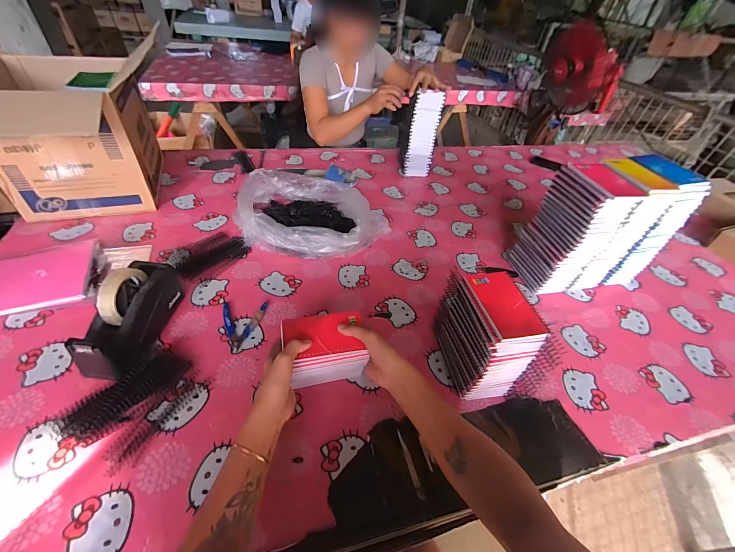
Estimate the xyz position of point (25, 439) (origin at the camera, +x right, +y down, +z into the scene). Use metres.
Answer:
(-0.502, 0.240, 0.468)

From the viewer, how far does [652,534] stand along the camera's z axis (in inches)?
51.34

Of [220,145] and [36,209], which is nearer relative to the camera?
[36,209]

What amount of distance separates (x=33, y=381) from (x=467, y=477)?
27.66 inches

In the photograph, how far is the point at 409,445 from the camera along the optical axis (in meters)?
0.514

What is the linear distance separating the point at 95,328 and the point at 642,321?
1150mm

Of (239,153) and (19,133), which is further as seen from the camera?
(239,153)

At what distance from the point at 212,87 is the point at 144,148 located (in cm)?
131.1

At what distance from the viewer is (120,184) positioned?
2.692 ft

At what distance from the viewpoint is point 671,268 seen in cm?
96.0

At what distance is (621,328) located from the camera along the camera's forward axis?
2.479 ft

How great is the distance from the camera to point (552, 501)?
131.5cm

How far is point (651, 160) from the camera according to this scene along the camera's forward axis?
2.403ft

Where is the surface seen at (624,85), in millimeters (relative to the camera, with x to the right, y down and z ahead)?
(1509, -1116, 1867)

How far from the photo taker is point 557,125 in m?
2.142

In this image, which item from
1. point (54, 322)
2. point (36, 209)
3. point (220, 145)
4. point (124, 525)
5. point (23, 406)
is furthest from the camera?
point (220, 145)

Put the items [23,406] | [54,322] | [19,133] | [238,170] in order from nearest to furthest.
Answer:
[23,406]
[54,322]
[19,133]
[238,170]

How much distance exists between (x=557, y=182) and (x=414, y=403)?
0.577m

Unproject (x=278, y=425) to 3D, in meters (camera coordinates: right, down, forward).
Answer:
(-0.119, 0.200, 0.425)

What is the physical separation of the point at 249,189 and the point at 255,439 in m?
0.651

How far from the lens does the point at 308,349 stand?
1.623 feet

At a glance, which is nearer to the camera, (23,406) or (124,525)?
(124,525)

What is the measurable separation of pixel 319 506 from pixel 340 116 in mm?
1176
